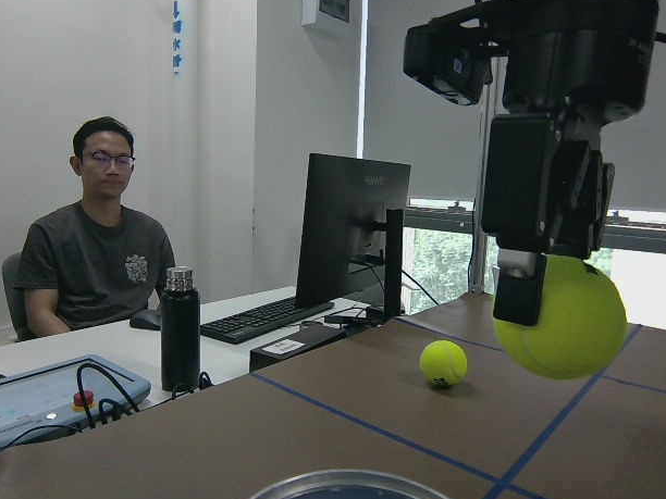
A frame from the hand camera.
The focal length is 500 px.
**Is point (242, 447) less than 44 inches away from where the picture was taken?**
Yes

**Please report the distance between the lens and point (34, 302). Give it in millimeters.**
1473 millimeters

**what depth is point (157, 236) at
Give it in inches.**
69.4 inches

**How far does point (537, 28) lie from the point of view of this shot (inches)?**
10.5 inches

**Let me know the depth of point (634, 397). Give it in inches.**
29.4 inches

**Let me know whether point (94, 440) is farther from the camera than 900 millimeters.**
No

